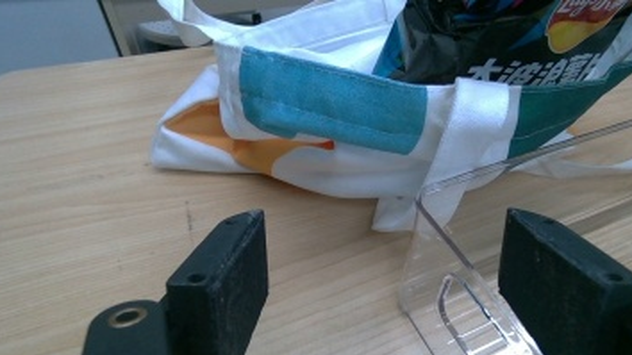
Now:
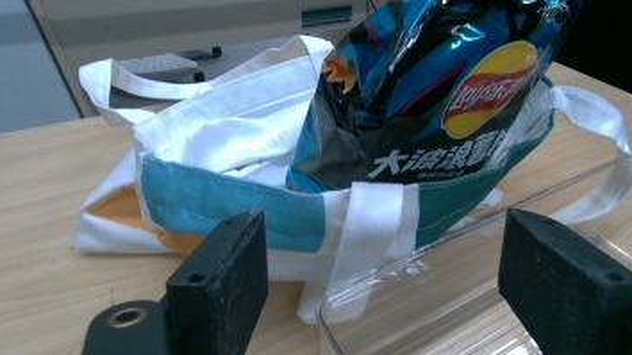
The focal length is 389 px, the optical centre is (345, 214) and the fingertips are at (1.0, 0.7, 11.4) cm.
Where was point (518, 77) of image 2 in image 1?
out of view
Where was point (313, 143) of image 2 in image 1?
[397, 61]
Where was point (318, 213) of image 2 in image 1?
[420, 106]
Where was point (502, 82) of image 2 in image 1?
out of view
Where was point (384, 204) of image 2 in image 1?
[491, 98]
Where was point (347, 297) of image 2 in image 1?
[445, 192]
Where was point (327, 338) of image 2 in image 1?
[430, 223]
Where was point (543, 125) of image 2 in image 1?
out of view
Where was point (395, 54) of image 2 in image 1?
out of view
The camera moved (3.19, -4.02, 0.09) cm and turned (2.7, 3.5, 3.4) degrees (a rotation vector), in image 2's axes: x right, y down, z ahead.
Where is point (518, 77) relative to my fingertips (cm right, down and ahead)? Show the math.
Same point in image 1: out of view, so can't triangulate
Estimated depth ≈ 20.1 cm
Right of the camera = (x - centre x) × depth / focal length = (518 - 345) × 20.1 / 389 = 8.9 cm
Down from the camera = (y - centre y) × depth / focal length = (77 - 214) × 20.1 / 389 = -7.1 cm
From the fingertips = (right, down, depth) - fingertips = (8.9, -7.1, 20.1) - (1.0, 0.7, 11.4) = (7.9, -7.8, 8.7) cm
Between the fingers? no
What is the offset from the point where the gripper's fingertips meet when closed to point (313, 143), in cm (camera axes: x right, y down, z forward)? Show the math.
Same point in image 1: (397, 61)
Lens distortion: small
Corrected for the turn = (397, 61) rotated by (-2.7, -3.5, -3.4) degrees = (364, 81)
Shift in y = 81 - 143 = -62 px
Pixels from centre = 81 - 214 = -133 px
Depth = (focal length × move down - pixels from centre × move ahead) / shift = (389 × (-4.02) - (-133) × 0.09) / (-62) = (-1563.78 - (-11.97)) / (-62) = -1551.81 / (-62) = 25.0 cm
Right of the camera = (x - centre x) × depth / focal length = (313 - 345) × 25.0 / 389 = -2.1 cm
Down from the camera = (y - centre y) × depth / focal length = (143 - 214) × 25.0 / 389 = -4.6 cm
From the fingertips = (right, down, depth) - fingertips = (-2.1, -4.6, 25.0) - (1.0, 0.7, 11.4) = (-3.1, -5.3, 13.6) cm
Between the fingers? no
